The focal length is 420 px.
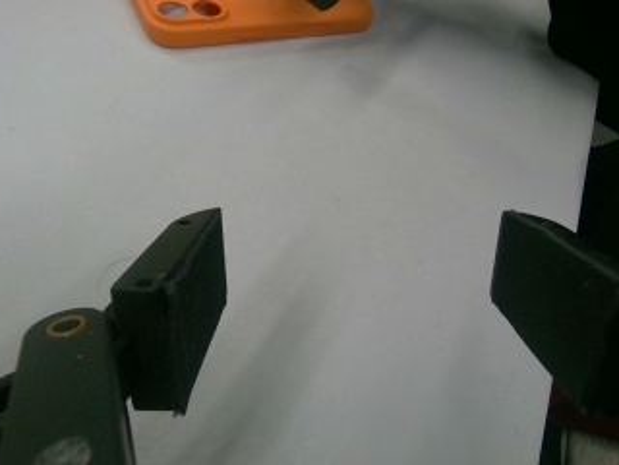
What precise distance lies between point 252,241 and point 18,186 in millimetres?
96

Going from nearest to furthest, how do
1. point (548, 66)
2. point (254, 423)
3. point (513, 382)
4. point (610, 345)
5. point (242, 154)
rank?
point (610, 345) → point (254, 423) → point (513, 382) → point (242, 154) → point (548, 66)

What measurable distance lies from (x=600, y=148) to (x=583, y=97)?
51 millimetres

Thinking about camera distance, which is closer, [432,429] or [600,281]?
[600,281]

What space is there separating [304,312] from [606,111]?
1.049 ft

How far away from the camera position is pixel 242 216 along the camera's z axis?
18.6 centimetres

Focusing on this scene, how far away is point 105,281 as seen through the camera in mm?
156

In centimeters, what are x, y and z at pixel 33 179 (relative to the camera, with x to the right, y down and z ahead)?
(-11.3, -2.2, 17.3)

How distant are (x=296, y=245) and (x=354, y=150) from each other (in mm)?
71

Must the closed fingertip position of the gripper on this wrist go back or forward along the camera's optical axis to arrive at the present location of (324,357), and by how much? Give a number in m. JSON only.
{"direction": "forward", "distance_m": 0.047}

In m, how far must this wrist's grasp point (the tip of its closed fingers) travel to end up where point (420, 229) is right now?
0.102

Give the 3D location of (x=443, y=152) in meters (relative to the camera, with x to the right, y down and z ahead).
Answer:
(0.077, -0.046, 0.240)

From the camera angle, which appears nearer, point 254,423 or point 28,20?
point 254,423

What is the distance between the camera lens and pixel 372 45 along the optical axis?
11.20 inches

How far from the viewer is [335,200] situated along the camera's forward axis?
0.202 metres

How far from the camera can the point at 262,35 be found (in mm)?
255

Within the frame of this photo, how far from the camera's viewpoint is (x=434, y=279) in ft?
0.621

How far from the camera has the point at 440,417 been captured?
0.156m

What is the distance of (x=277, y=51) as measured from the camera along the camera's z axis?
0.847ft

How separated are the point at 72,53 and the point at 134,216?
109 mm

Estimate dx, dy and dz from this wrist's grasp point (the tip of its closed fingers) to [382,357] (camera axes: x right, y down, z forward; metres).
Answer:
(0.017, 0.047, 0.052)

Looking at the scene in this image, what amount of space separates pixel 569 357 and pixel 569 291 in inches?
0.49

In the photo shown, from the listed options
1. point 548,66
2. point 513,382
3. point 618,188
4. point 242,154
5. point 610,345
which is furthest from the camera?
point 548,66

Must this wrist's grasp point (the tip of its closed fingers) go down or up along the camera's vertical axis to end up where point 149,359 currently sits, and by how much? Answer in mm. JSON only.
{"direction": "down", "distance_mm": 19}

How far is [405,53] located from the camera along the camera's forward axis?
0.947 feet

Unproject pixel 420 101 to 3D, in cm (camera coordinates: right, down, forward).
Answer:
(7.0, -8.2, 26.2)

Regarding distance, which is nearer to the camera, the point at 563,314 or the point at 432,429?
the point at 563,314
